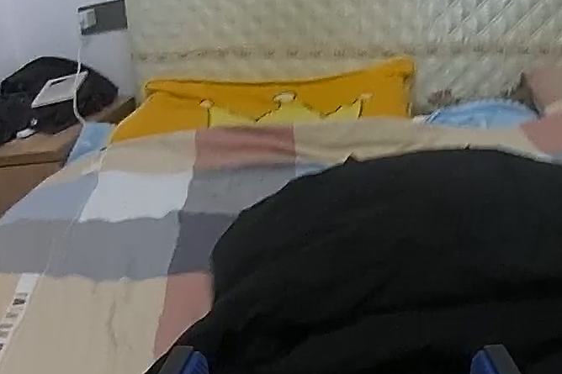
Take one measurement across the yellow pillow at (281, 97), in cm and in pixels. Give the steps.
Physical size ~ 59.5 cm
Edges: (135, 110), (409, 87)
Size in pixels = sqrt((409 - 135)**2 + (110 - 87)**2) = 275 px
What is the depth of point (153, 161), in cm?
88.5
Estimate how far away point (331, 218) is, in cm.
41.8
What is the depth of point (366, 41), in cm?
116.5
